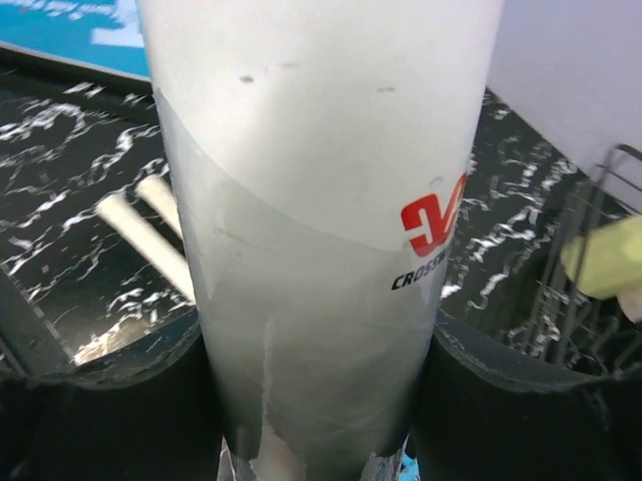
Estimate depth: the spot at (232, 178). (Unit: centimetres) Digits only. 6.3
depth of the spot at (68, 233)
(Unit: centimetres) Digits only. 41.6
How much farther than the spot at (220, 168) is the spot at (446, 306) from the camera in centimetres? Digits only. 41.6
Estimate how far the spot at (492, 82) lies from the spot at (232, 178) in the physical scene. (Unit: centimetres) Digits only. 71.1
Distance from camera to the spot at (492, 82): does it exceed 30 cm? yes
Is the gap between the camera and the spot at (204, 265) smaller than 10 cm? yes
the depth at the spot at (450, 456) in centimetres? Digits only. 7.9
